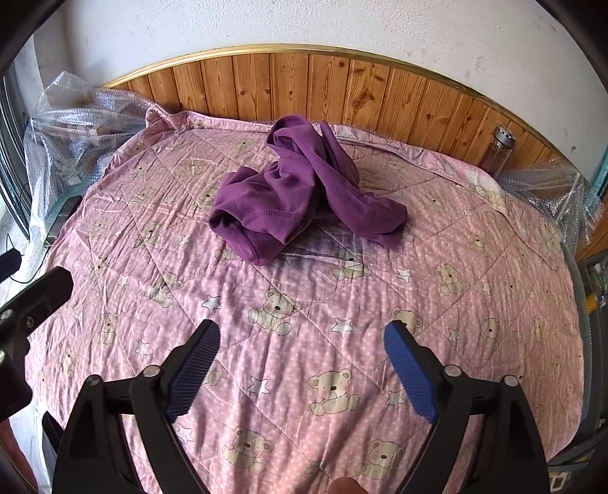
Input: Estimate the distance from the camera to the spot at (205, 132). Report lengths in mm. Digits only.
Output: 526
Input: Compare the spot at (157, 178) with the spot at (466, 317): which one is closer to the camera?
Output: spot at (466, 317)
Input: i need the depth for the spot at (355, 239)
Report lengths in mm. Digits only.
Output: 358
